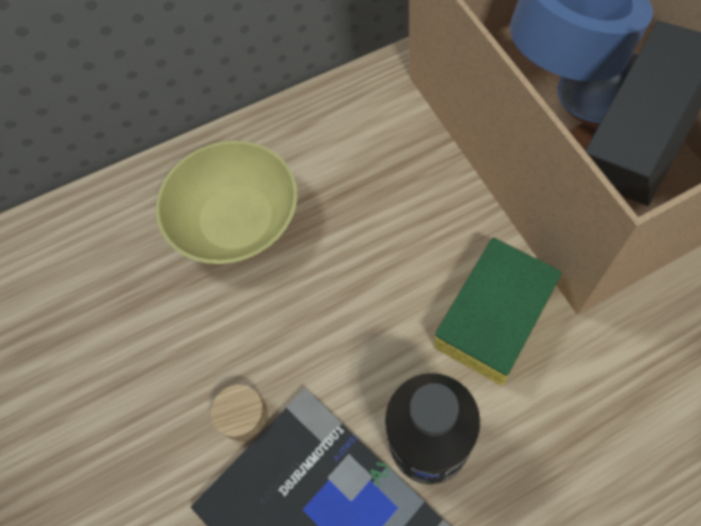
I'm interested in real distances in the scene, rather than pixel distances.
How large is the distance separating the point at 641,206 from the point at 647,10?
0.174m

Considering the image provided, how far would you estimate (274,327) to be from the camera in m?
0.578

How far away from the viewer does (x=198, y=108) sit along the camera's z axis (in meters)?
0.962

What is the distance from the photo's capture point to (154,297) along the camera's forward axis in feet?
1.968

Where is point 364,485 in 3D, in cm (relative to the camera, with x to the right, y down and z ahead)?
(1.1, 17.0, 50.6)

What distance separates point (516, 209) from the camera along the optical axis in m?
0.573

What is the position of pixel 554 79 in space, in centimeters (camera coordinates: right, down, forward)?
(21.1, -19.0, 65.8)

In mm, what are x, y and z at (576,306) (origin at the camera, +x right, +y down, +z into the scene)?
(195, 38, 549)

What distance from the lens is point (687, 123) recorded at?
0.469 metres

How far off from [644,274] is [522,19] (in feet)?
0.798

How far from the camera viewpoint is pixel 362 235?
60.7cm

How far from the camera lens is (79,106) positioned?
866 millimetres

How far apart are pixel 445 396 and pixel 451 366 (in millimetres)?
145

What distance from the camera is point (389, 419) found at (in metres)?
0.440

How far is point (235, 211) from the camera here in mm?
624
